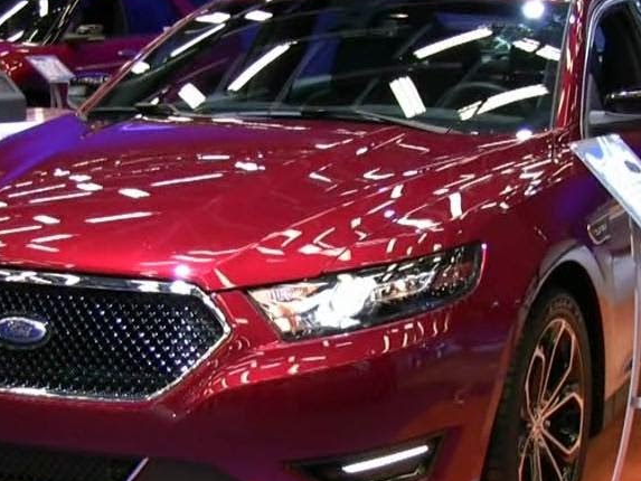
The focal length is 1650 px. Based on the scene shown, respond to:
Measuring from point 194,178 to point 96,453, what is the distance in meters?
0.79

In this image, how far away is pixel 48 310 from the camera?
364 centimetres

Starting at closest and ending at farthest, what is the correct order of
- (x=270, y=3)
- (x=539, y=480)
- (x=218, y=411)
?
(x=218, y=411) → (x=539, y=480) → (x=270, y=3)

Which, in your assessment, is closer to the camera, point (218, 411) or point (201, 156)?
point (218, 411)

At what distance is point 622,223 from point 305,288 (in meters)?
1.25

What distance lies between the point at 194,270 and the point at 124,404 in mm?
322

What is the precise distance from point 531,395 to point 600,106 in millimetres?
1057

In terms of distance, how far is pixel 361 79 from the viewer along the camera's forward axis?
187 inches

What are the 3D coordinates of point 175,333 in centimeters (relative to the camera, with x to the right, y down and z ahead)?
(-31, 20, 354)

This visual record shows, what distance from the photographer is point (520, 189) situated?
4.02 m

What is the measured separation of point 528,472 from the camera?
4.02 metres

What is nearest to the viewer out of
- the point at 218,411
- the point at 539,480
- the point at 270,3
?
the point at 218,411

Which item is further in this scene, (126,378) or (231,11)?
(231,11)

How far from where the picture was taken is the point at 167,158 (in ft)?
13.9

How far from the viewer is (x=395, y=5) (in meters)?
4.95

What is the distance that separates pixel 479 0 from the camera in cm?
487

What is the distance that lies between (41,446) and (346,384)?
694 mm

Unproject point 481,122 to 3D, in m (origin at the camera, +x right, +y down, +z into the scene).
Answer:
(0.43, -0.32, 4.44)

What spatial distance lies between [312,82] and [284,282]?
1409mm

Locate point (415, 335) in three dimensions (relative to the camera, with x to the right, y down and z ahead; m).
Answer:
(0.21, 0.20, 3.55)

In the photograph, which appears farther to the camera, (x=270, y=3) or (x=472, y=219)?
(x=270, y=3)

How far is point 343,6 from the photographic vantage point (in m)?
5.04

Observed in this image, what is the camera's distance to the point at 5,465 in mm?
3733
